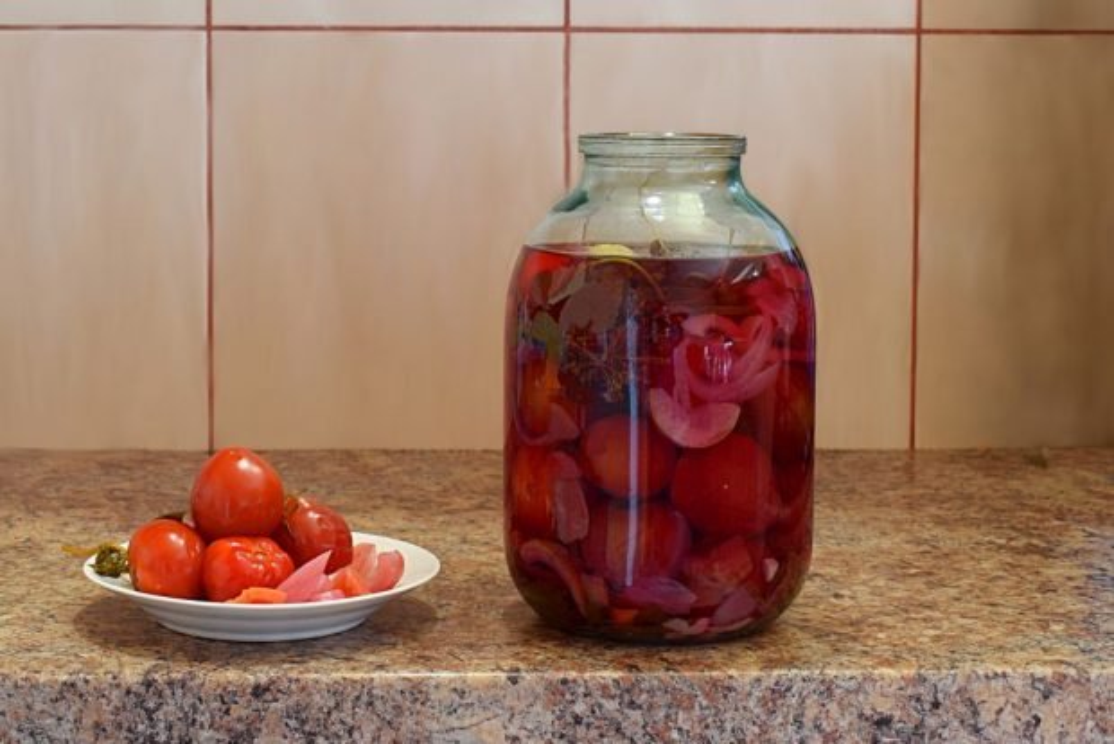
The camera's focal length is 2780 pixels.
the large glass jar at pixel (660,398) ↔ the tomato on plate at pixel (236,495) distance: 0.2 metres
